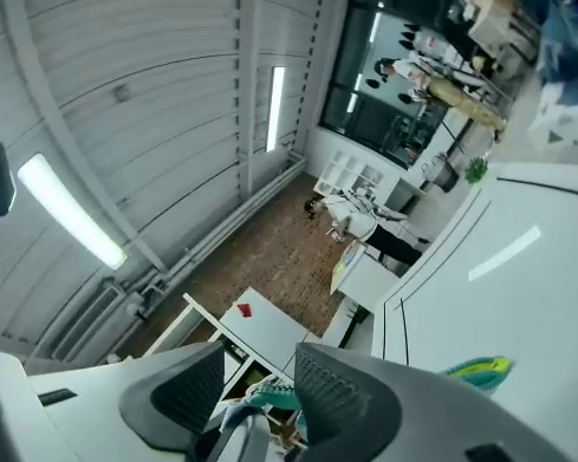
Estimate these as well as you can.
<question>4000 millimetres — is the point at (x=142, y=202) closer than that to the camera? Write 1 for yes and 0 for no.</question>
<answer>1</answer>
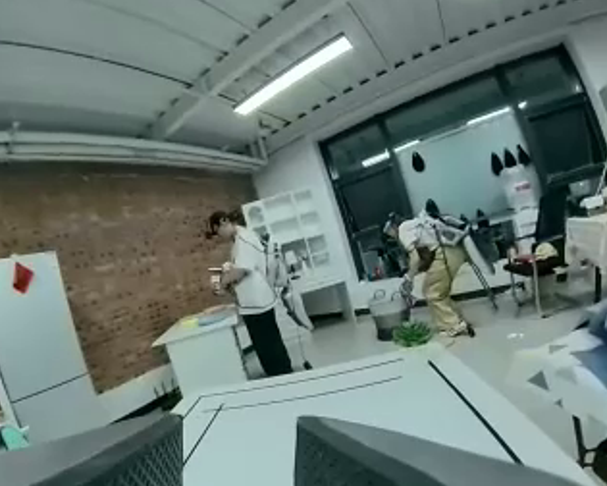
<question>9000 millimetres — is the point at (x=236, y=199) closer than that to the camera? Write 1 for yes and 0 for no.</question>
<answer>1</answer>
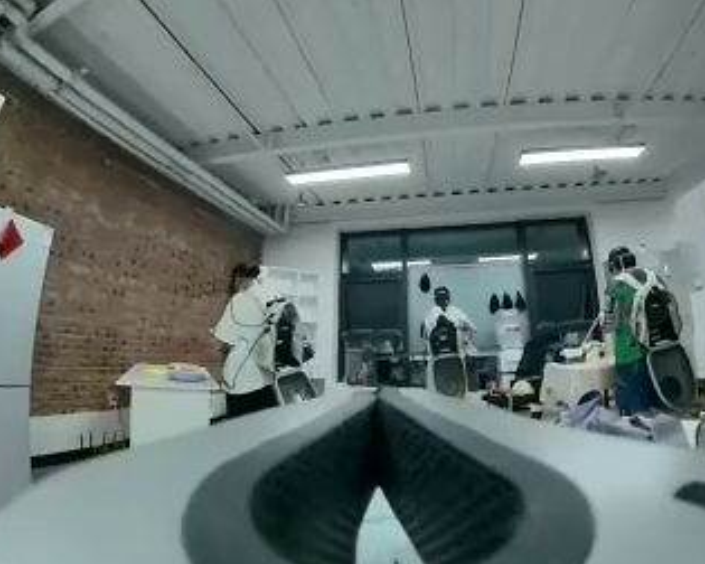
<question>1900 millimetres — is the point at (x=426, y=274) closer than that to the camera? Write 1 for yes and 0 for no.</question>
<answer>0</answer>
